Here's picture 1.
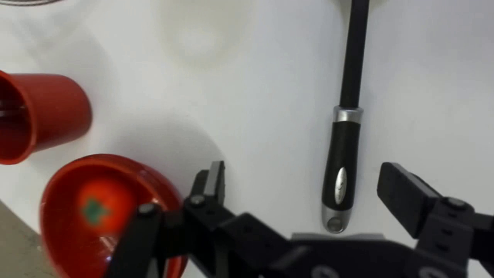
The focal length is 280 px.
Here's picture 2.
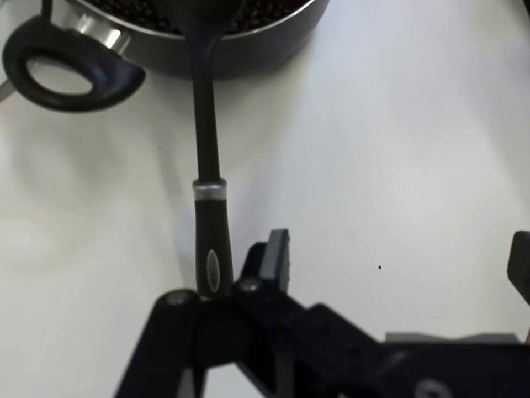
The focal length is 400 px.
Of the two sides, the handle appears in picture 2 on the left.
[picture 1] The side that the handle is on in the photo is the right.
